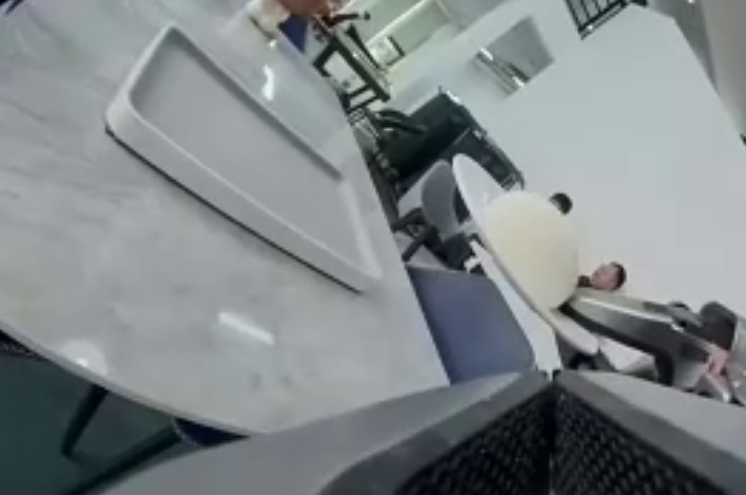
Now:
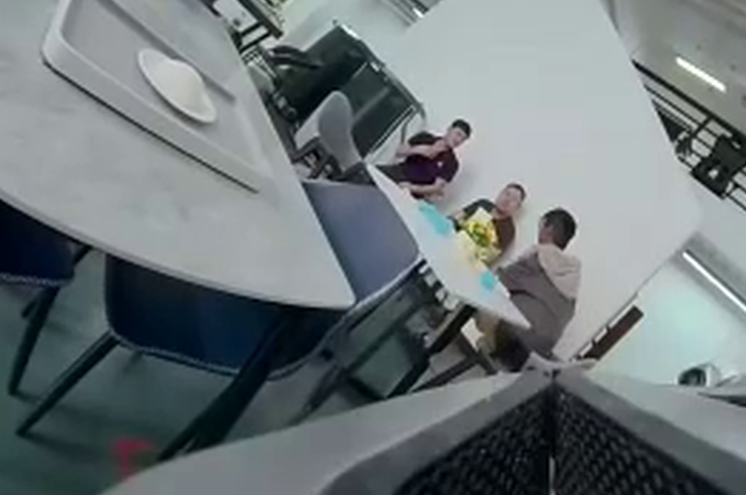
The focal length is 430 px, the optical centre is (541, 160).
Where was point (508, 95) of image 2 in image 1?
[608, 168]
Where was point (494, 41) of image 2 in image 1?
[595, 112]
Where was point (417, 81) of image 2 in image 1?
[517, 149]
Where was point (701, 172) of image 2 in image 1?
out of view
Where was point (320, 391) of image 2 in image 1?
hidden
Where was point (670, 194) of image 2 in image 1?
out of view
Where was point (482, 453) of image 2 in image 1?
on the gripper
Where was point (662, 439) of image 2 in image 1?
on the gripper
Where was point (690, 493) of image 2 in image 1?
on the gripper
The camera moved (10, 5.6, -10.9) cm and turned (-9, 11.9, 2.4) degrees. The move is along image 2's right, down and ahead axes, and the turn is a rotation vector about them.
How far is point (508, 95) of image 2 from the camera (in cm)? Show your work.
In image 1: (608, 168)
Lens distortion: small
Corrected for the turn = (608, 168) rotated by (9, -11.9, -2.4) degrees = (517, 99)
Disparity in x = 517 - 508 = 9 px, too small to triangulate
Depth ≈ 370.0 cm
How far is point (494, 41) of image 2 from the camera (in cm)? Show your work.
In image 1: (595, 112)
Lens distortion: small
Corrected for the turn = (595, 112) rotated by (9, -11.9, -2.4) degrees = (502, 42)
Disparity in x = 502 - 494 = 8 px, too small to triangulate
Depth ≈ 401.5 cm
